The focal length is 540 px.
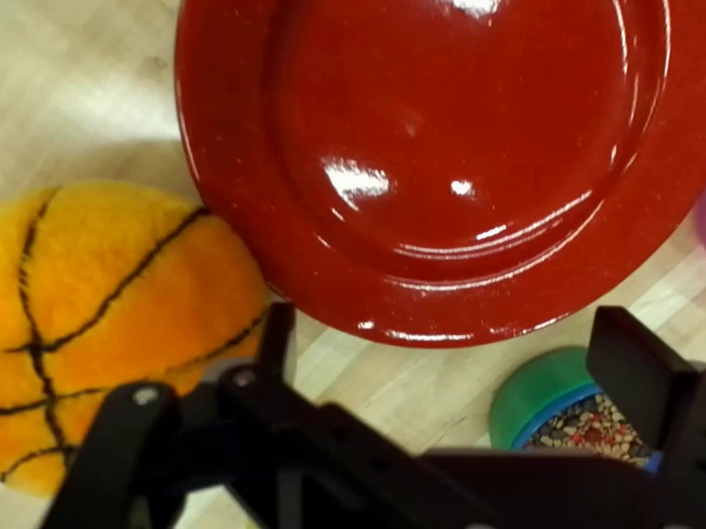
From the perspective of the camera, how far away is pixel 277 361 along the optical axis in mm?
123

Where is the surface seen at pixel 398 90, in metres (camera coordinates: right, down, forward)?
(0.022, -0.084, 0.260)

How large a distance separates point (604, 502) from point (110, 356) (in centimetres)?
15.8

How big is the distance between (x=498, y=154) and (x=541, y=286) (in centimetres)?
7.5

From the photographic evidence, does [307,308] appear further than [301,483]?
Yes

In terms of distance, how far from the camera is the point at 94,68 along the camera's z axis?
0.810 feet

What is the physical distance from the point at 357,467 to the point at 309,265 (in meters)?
0.190

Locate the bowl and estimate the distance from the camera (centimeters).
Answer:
(541, 397), 30.7 centimeters

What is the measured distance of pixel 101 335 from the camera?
0.602 feet

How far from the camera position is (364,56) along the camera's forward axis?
9.94 inches

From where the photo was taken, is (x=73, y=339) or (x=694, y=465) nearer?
(x=694, y=465)

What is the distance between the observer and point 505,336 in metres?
0.292

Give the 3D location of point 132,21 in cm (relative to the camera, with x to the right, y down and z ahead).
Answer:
(-9.9, -10.9, 24.2)

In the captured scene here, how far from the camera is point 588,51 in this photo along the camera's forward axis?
26.5cm

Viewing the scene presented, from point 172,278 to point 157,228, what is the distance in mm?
21

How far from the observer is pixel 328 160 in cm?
26.7

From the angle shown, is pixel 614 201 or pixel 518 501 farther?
pixel 614 201

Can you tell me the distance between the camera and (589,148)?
281 millimetres
